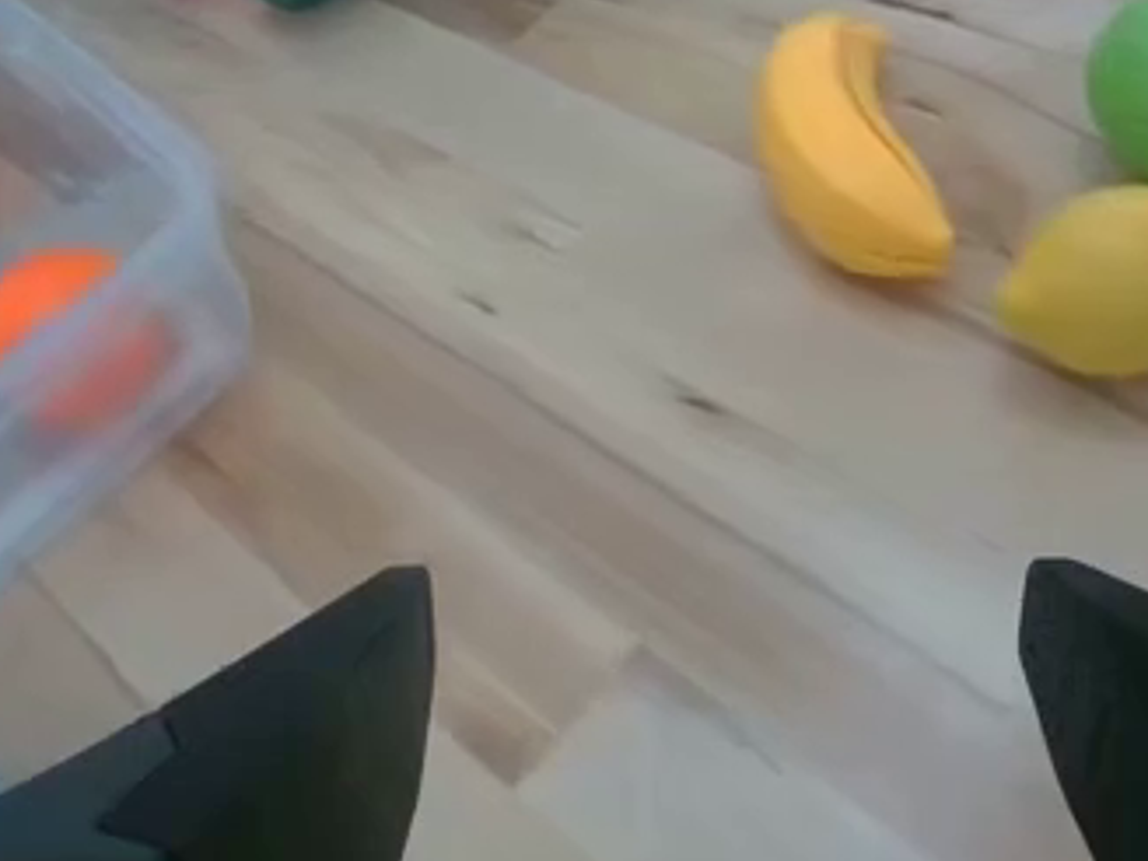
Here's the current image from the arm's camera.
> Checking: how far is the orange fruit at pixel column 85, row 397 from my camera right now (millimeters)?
286 mm.
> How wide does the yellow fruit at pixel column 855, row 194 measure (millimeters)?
34 mm.
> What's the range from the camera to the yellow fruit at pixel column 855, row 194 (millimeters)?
286 mm.
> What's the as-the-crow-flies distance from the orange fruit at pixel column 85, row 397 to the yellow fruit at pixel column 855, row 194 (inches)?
7.9 in.
